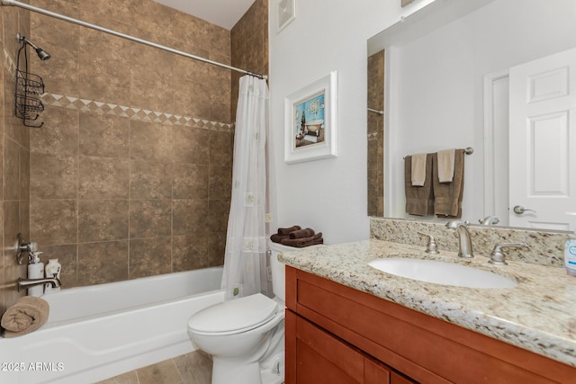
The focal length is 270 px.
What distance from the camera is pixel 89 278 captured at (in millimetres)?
2109

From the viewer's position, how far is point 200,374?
160 centimetres

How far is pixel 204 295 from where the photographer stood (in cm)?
186

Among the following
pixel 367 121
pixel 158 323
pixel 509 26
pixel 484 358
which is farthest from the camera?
pixel 158 323

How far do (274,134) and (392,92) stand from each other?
106cm

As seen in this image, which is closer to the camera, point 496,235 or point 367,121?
point 496,235

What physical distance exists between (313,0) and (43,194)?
2.34 m

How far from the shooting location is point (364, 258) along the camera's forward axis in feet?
3.07

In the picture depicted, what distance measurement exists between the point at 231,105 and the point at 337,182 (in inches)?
68.3

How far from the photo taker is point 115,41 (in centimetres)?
219

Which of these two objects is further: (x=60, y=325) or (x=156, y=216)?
(x=156, y=216)

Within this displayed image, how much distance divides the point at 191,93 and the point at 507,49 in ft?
7.91

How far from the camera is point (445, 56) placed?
1.08 meters

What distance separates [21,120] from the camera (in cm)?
171

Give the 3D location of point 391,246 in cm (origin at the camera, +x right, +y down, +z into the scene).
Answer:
(44, 23, 113)

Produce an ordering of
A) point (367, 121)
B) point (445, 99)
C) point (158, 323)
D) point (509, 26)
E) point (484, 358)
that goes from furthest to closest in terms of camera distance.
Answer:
point (158, 323) → point (367, 121) → point (445, 99) → point (509, 26) → point (484, 358)

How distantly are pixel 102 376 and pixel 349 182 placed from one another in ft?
5.91

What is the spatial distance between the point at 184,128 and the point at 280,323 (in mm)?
1924

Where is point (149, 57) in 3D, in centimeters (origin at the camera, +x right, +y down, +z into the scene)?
(-122, -119, 234)

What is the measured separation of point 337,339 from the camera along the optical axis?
78 cm

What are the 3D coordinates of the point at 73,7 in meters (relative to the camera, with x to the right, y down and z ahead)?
(-1.66, -1.43, 2.06)

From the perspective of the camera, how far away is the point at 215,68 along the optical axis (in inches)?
106

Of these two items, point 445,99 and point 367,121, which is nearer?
point 445,99
